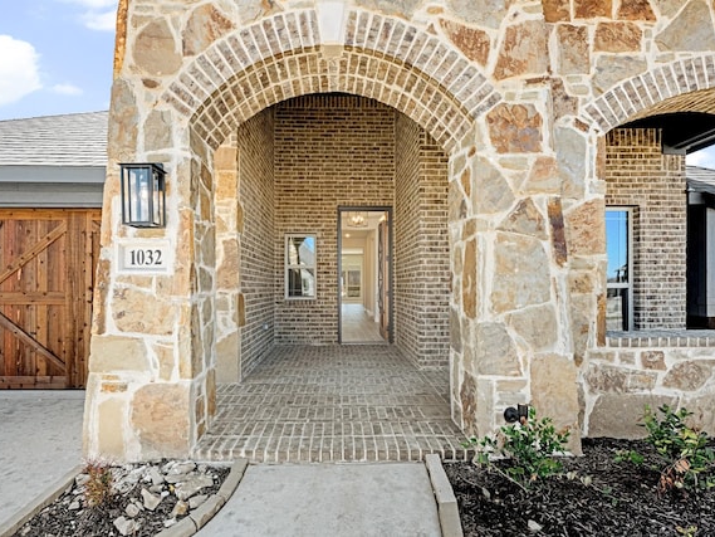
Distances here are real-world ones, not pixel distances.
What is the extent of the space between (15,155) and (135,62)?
2.70 m

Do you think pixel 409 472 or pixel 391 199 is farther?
pixel 391 199

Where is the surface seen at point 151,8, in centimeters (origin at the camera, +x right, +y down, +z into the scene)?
(-138, -175, 290)

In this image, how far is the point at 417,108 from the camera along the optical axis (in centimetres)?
329

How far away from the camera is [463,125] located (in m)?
3.11

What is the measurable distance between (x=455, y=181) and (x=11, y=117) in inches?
281

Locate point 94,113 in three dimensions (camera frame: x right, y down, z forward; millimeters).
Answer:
(-4291, -2529, 7065)

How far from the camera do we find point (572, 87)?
3.24 m

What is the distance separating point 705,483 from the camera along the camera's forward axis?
2.51 metres

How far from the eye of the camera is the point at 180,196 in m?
2.97

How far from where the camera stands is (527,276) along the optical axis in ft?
9.58

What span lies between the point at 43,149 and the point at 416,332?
486 centimetres

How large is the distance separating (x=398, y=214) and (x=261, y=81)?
406cm

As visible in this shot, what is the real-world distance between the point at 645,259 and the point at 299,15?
579 centimetres

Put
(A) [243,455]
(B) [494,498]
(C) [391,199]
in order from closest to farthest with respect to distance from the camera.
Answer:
(B) [494,498]
(A) [243,455]
(C) [391,199]

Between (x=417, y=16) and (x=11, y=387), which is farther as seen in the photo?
(x=11, y=387)

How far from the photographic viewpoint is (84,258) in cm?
451

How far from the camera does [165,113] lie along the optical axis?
9.66 ft

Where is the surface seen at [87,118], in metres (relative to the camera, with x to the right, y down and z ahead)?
(-4.14, -2.30, 6.63)

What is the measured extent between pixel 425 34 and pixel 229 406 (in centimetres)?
337

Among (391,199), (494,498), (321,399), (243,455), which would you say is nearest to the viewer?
(494,498)

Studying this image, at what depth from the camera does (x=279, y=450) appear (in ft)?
9.66
